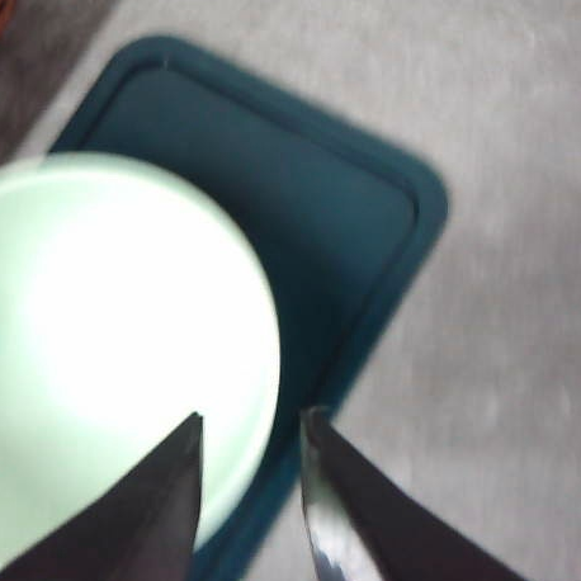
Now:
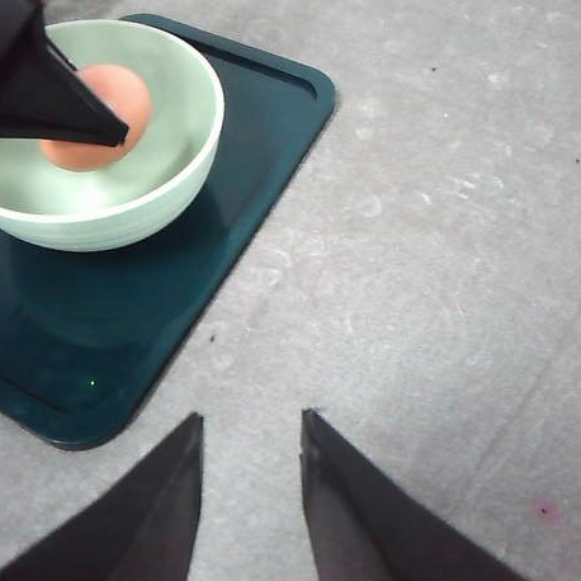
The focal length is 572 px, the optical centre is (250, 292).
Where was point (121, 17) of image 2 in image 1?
[128, 27]
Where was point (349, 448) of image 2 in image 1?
on the gripper
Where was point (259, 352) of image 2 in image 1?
out of view
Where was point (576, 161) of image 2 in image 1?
out of view
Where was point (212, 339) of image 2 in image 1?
out of view
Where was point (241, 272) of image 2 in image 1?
[295, 519]
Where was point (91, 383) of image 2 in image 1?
out of view
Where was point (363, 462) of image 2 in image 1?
on the gripper
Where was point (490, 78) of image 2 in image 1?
out of view
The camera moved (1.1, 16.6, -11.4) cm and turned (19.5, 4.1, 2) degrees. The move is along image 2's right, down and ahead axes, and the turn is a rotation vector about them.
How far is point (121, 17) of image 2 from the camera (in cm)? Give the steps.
Match in image 1: (128, 27)
Lens distortion: small
Corrected for the turn = (128, 27) rotated by (-19.5, -4.1, -2) degrees = (92, 241)
Shift in y = 241 - 17 = 224 px
Pixels from centre = 241 - 292 = -51 px
Depth = (focal length * move down - pixels from centre * move ahead) / shift = (572 * 16.6 - (-51) * (-11.4)) / 224 = (9495.2 - 581.4) / 224 = 8913.8 / 224 = 39.8 cm
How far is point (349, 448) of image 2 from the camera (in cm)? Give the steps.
Match in image 1: it moves with the camera, so can't triangulate
Estimated depth ~ 10.6 cm
